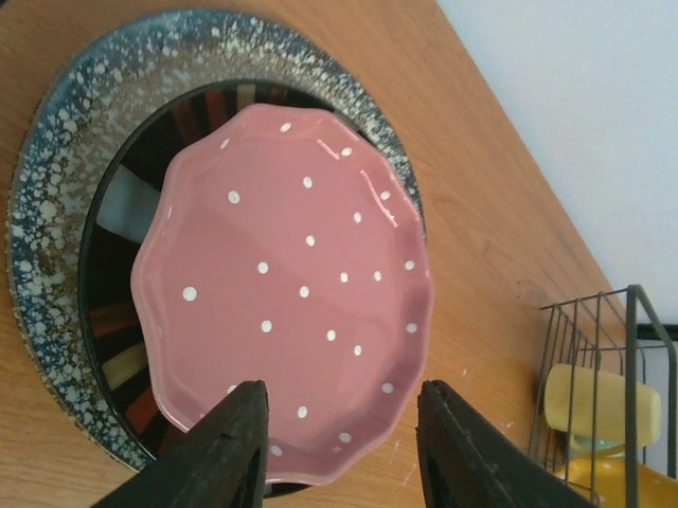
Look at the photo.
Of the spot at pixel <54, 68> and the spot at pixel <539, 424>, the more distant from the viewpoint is the spot at pixel <539, 424>.
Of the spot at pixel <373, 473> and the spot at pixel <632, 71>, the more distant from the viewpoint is the spot at pixel <632, 71>.
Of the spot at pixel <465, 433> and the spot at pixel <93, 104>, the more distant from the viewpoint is the spot at pixel <93, 104>.
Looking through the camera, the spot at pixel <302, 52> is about 27 cm away.
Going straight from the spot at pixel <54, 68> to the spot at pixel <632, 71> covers 54 cm.
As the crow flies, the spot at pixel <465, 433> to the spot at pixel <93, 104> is 20 cm.
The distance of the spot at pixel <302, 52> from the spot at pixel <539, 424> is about 52 cm.
